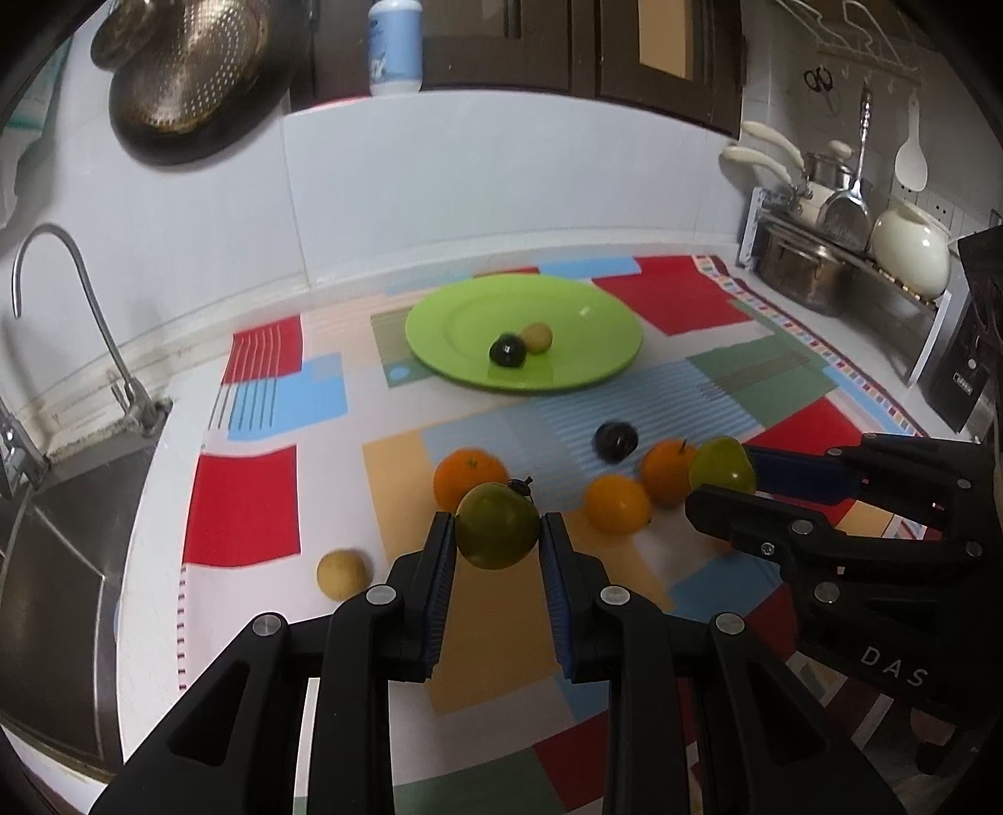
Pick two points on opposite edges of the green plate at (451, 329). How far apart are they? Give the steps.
True span ≈ 21.3 cm
Opposite edges: (405, 332), (642, 332)
Span in pixels = 642 - 405 = 237 px
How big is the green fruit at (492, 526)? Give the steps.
True span ≈ 2.5 cm
Opposite edges: (459, 504), (529, 551)
Span in pixels = √((529 - 459)² + (551 - 504)²) = 84 px
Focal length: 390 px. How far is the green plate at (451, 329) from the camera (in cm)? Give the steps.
Depth = focal length · true span / span in pixels = 390 · 21.3 / 237 = 35.1 cm
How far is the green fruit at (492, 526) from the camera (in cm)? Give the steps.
Depth = focal length · true span / span in pixels = 390 · 2.5 / 84 = 11.6 cm
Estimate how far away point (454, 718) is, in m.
0.131
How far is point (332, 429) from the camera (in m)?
0.267
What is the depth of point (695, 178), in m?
0.454
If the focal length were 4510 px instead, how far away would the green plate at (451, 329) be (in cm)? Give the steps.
Depth = focal length · true span / span in pixels = 4510 · 21.3 / 237 = 405.3 cm
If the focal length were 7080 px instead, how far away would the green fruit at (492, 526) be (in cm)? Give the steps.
Depth = focal length · true span / span in pixels = 7080 · 2.5 / 84 = 210.7 cm
